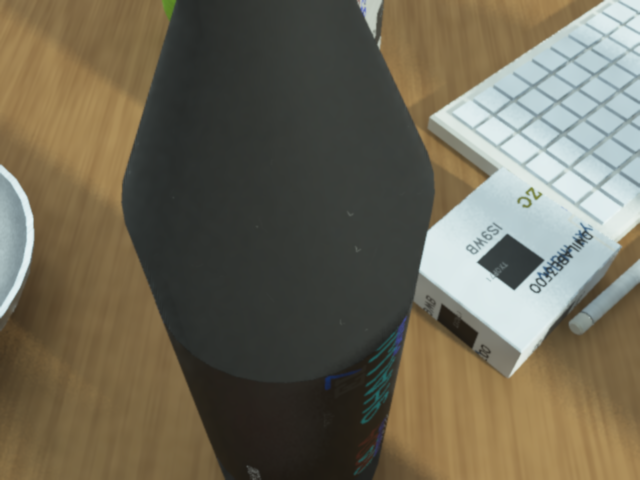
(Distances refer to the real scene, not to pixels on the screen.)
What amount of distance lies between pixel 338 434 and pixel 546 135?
262 mm

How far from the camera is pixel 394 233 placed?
0.15m

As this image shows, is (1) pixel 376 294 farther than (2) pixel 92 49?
No

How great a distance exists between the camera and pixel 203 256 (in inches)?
5.58

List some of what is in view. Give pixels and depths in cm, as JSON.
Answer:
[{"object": "box", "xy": [509, 269], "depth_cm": 33.8}]

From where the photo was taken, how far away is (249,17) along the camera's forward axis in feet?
0.37

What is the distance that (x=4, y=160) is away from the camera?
42.0 cm

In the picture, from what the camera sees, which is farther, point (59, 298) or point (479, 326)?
point (59, 298)

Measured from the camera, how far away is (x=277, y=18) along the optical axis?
11.2cm

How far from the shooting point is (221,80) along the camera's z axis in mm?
121

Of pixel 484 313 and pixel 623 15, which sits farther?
pixel 623 15

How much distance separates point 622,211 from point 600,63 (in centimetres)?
12.0

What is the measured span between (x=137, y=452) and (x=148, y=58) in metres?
0.28

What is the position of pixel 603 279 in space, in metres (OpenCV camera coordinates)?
(0.153, 0.021, 0.369)

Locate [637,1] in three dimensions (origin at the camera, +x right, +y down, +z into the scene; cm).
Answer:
(22.3, -16.8, 48.3)

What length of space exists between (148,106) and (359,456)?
159 millimetres

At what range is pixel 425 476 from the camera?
30.9cm

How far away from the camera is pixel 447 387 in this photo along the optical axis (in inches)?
13.14
